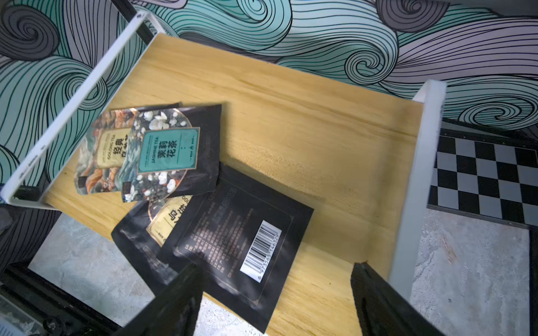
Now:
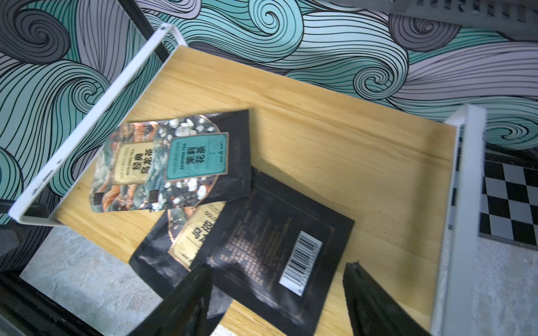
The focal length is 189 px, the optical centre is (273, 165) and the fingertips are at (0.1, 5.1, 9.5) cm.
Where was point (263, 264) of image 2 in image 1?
[225, 252]
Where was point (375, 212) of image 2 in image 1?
[341, 187]
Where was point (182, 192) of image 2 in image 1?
[152, 185]
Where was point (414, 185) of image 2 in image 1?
[379, 160]
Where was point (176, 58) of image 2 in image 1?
[155, 46]
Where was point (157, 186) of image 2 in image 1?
[129, 178]
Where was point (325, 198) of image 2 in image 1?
[288, 186]
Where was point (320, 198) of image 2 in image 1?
[282, 187]
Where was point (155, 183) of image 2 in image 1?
[128, 175]
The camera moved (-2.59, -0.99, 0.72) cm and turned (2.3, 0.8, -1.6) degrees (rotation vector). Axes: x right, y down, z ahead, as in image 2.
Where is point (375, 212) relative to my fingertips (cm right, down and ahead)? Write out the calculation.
Match in image 1: (341, 187)
Lens distortion: small
With the camera's turn undone = (341, 187) rotated by (-2.3, -0.8, 1.6) degrees = (338, 196)
Disparity in x = 338 − 375 = -37 px
Pixels from centre = 338 − 273 = 65 px
Depth = (focal length × move right − pixels from centre × move ahead) / disparity = (189 × (-2.59) − 65 × 0.72) / (-37) = (-489.51 − 46.8) / (-37) = -536.31 / (-37) = 14.5 cm
Right of the camera ≈ 7.8 cm
Down from the camera ≈ 3.3 cm
From the fingertips = (right, down, depth) − fingertips = (7.8, 3.3, 14.5) − (0.1, 5.1, 9.5) = (7.7, -1.8, 5.0) cm
Between the fingers? no
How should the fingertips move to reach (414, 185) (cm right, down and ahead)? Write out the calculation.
Match in image 1: (379, 160)
Lens distortion: small
With the camera's turn undone = (379, 160) rotated by (-2.3, -0.8, 1.6) degrees = (376, 170)
Disparity in x = 376 − 414 = -38 px
Pixels from centre = 376 − 273 = 103 px
Depth = (focal length × move right − pixels from centre × move ahead) / disparity = (189 × (-2.59) − 103 × 0.72) / (-38) = (-489.51 − 74.16) / (-38) = -563.67 / (-38) = 14.8 cm
Right of the camera = (x − centre x) × depth / focal length = (414 − 273) × 14.8 / 189 = 11.0 cm
Down from the camera = (y − centre y) × depth / focal length = (185 − 165) × 14.8 / 189 = 1.6 cm
From the fingertips = (right, down, depth) − fingertips = (11.0, 1.6, 14.8) − (0.1, 5.1, 9.5) = (10.9, -3.5, 5.3) cm
Between the fingers? no
